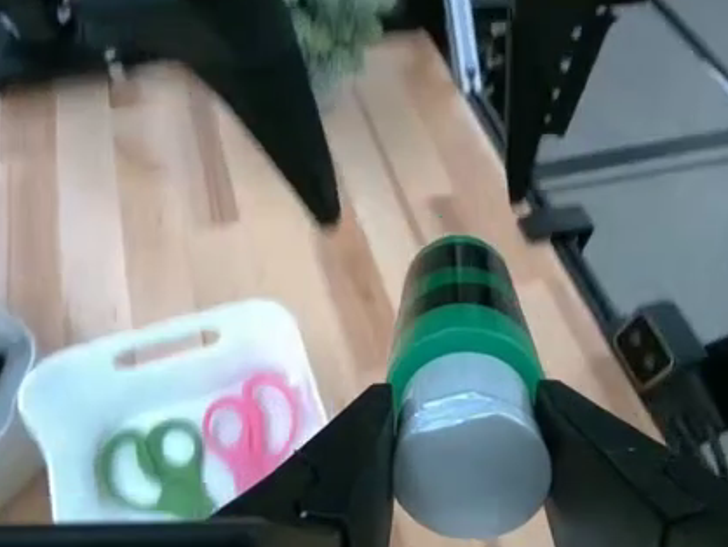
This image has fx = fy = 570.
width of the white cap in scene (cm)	2
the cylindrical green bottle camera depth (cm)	10
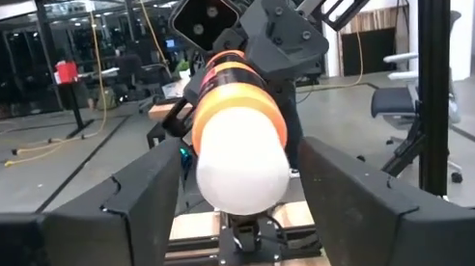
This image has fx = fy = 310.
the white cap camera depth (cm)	9
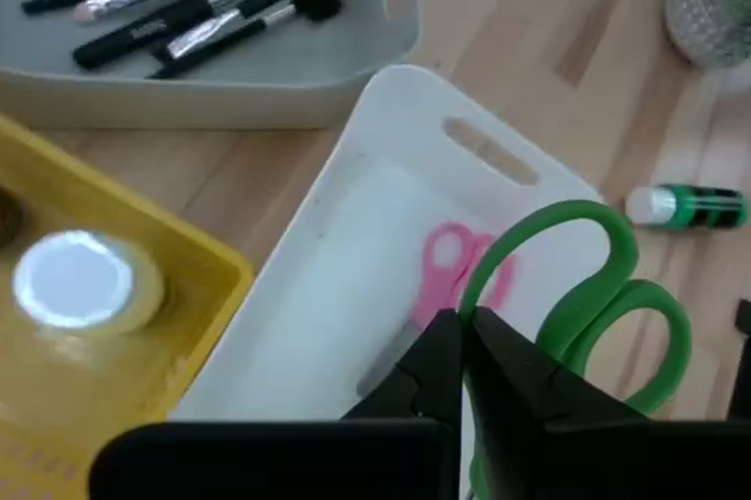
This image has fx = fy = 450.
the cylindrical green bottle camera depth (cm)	32
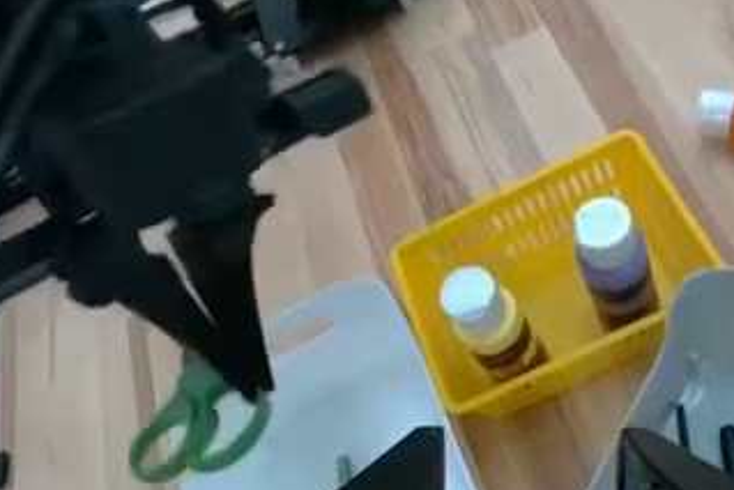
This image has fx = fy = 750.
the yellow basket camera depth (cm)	44
